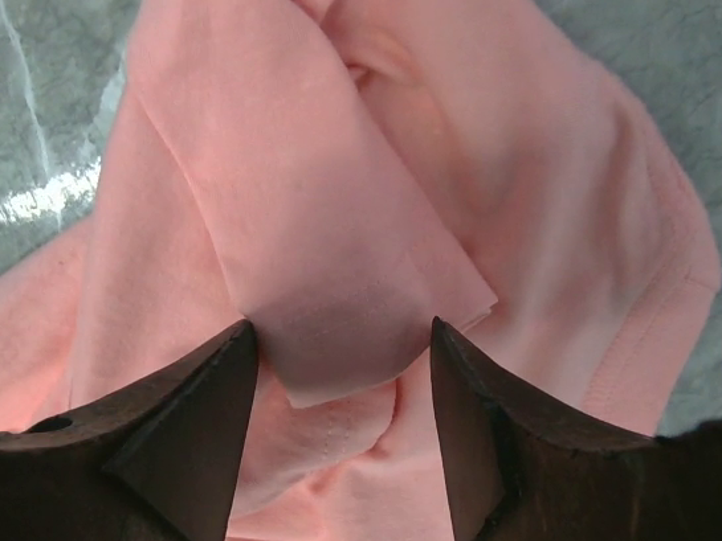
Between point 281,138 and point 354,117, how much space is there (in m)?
0.02

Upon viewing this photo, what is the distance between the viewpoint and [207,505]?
10.1 centimetres

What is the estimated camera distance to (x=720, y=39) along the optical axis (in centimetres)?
14.7

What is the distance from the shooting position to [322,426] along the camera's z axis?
0.17m

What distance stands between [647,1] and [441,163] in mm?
72

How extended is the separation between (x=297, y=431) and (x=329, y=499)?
0.04m

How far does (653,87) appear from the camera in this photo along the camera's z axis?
15.1 cm

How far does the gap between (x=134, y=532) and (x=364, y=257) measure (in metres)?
0.09

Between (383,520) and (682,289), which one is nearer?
(682,289)

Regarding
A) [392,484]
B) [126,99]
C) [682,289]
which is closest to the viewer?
[126,99]

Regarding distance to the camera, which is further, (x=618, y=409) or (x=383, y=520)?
(x=383, y=520)

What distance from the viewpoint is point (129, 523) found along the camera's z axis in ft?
0.23

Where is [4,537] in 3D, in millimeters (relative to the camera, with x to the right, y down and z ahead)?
(-35, 26, 50)

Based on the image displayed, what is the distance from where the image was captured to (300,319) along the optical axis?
0.502 feet

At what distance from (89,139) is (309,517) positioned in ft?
0.51

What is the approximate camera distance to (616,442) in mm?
64

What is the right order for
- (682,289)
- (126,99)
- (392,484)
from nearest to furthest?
(126,99) → (682,289) → (392,484)

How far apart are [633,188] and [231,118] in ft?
0.40

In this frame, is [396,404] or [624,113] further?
[396,404]

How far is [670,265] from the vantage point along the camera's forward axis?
6.39 inches

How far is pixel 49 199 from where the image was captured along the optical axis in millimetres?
166

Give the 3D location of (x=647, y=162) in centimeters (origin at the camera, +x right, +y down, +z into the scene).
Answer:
(8.6, -3.3, 15.6)

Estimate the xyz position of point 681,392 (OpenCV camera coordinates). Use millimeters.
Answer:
(113, 43, 182)
